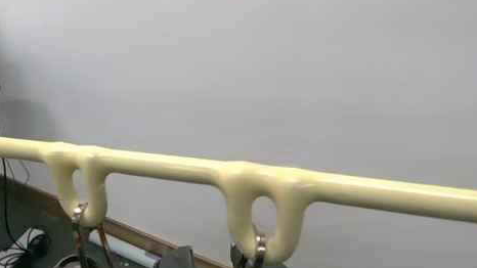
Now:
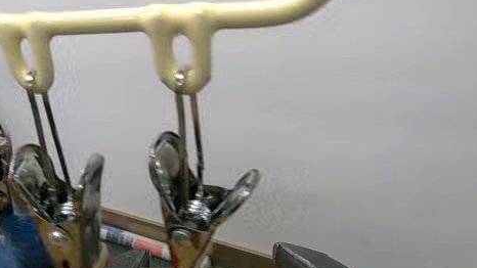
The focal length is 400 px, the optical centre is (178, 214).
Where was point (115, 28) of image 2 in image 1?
moved
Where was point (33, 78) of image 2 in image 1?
moved
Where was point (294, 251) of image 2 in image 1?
on the gripper
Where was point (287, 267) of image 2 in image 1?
on the gripper
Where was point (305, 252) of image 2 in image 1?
on the gripper
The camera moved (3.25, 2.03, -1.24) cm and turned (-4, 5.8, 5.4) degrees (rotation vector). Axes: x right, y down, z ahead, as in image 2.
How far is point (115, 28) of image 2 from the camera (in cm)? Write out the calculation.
Same point in image 1: it moved, so can't triangulate
Depth by eye ≈ 14.7 cm
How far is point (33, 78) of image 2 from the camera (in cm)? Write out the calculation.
Same point in image 1: it moved, so can't triangulate
Depth by eye ≈ 16.8 cm
